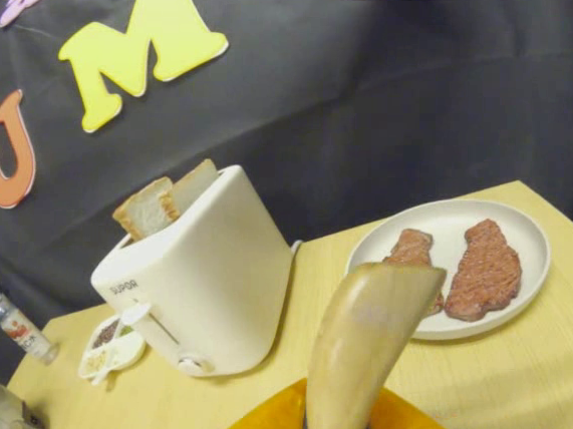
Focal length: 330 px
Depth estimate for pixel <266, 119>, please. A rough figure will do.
51 cm
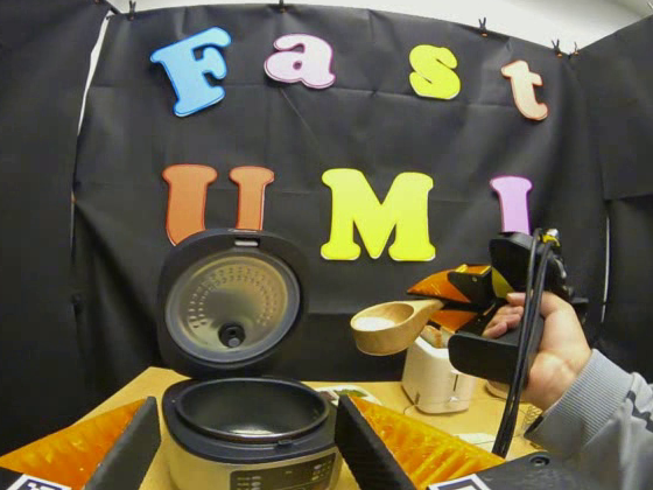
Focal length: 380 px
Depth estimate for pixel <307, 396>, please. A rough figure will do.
47 cm
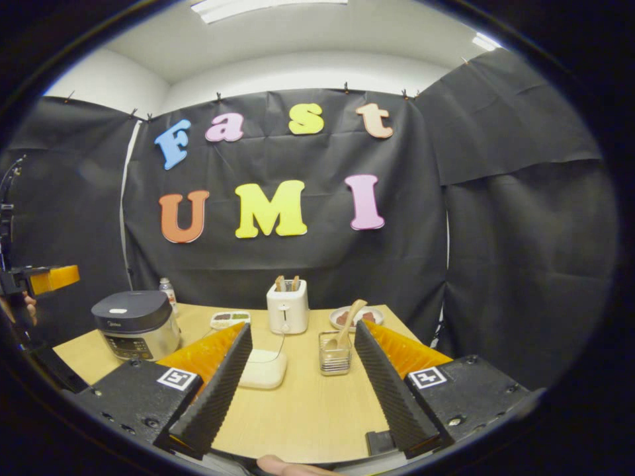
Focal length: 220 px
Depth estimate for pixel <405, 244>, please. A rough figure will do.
101 cm
